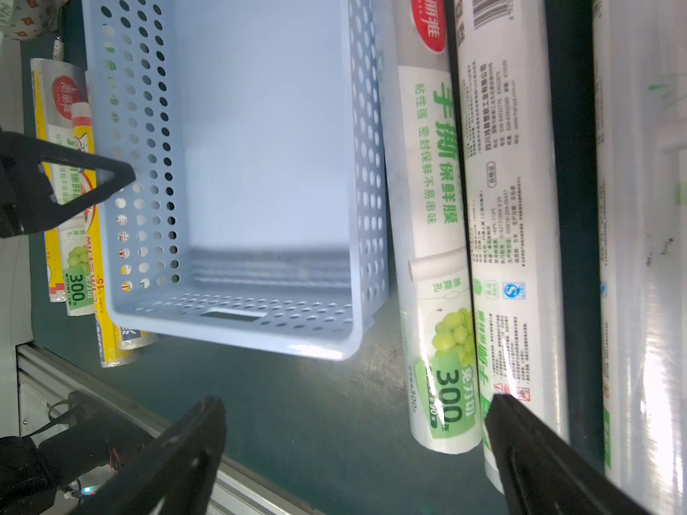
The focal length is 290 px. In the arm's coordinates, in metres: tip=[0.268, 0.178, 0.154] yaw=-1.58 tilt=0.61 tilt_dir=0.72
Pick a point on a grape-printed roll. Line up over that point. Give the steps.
Grape-printed roll: at (443, 276)
Where the gripper would land: (424, 333)
Gap right in the image ≈ 0.011 m
Gap up in the image ≈ 0.035 m
Image right, in the arm's axes = (cos(yaw), sin(yaw)) = (cos(-1.58), sin(-1.58)) = (-0.009, -1.000)
Image up, in the arm's axes = (-sin(yaw), cos(yaw)) = (1.000, -0.009)
Move = gap right × image right + gap up × image up = 0.011 × (-0.009, -1.000) + 0.035 × (1.000, -0.009) = (0.035, -0.011) m
Goal = tip + move = (0.268, 0.178) + (0.035, -0.011) = (0.303, 0.167) m
Distance to move = √(0.035² + (-0.011)²) = 0.037 m
Lined up before the move (within 0.02 m)? 0.037 ≥ 0.02, so no
